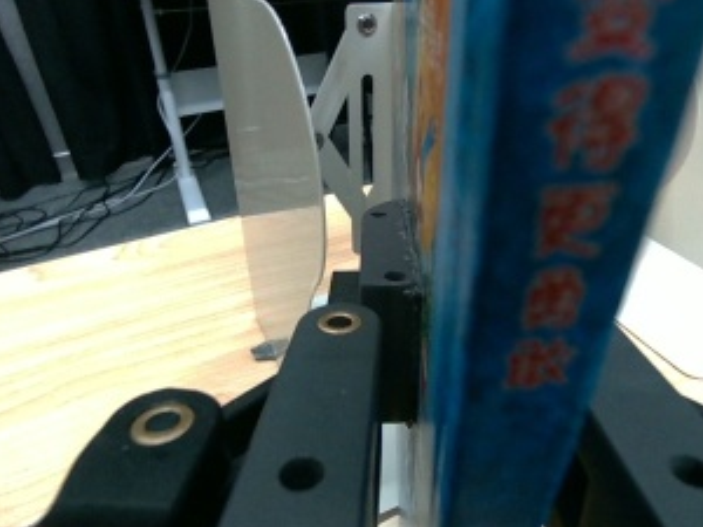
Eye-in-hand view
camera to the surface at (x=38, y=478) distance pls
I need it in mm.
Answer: The depth is 220 mm.
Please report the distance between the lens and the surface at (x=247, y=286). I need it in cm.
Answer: The surface at (x=247, y=286) sits about 32 cm away.
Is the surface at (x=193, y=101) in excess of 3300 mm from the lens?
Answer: no
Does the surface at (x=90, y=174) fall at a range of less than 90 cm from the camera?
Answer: no
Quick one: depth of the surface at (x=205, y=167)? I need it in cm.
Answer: Close to 201 cm.
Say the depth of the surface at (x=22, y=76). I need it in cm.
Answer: It's about 171 cm away.
